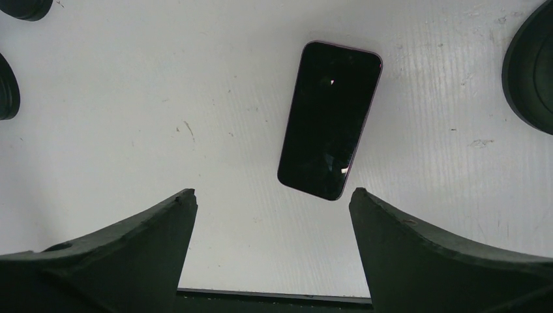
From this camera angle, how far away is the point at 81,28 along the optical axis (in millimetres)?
336

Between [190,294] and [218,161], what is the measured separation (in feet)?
0.769

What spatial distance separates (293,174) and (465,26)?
191mm

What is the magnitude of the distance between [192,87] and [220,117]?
0.151ft

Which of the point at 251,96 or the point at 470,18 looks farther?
the point at 251,96

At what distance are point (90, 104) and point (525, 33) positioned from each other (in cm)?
45.7

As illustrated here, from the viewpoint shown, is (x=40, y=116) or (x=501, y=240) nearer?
(x=501, y=240)

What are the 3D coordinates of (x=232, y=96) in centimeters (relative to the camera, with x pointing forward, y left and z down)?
(29.7, 4.7, -6.6)

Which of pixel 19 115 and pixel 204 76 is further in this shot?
pixel 19 115

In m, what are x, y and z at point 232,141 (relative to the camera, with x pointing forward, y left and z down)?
(0.315, 0.049, -0.019)

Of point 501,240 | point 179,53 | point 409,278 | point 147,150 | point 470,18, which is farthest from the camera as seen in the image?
point 147,150

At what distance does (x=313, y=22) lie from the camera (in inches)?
9.80

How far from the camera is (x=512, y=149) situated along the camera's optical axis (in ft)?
0.752

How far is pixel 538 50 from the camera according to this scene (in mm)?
195

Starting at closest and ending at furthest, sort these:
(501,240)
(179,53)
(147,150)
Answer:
(501,240), (179,53), (147,150)

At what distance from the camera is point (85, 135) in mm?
392

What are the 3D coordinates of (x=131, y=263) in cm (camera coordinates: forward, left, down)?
(8.1, 4.2, 3.0)

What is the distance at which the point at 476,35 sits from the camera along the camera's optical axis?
0.214 metres

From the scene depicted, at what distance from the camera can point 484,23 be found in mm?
210

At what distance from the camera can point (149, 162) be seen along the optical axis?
0.367 m

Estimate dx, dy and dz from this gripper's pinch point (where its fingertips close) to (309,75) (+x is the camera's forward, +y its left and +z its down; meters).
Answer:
(0.106, -0.031, -0.094)

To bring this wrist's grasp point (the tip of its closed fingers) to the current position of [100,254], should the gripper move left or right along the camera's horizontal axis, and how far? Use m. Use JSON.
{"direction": "left", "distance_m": 0.041}

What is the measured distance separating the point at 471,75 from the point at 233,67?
0.694 ft

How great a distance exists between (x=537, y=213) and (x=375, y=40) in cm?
20.3

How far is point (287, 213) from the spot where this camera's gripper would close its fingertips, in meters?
0.178

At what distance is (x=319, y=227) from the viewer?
31.4 cm

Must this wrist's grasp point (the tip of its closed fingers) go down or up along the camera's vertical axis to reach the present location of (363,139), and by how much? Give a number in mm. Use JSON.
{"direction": "up", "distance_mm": 37}
